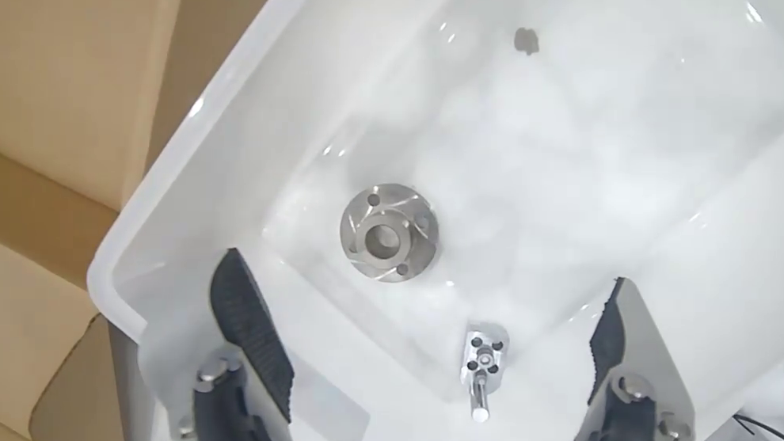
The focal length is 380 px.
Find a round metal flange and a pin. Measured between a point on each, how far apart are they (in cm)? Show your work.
Round metal flange: pixel (387, 233), depth ≈ 20.6 cm
Pin: pixel (482, 368), depth ≈ 23.2 cm
Difference in the image plane ≈ 9.9 cm
Depth difference = 23.2 - 20.6 = 2.6 cm
Distance = sqrt(difference in the image plane^2 + depth difference^2) = sqrt(9.9^2 + 2.6^2) = 10.2 cm
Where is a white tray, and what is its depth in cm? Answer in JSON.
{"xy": [170, 161], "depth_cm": 12.2}
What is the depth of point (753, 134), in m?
0.181
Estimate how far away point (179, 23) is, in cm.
13.4
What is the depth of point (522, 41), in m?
0.182
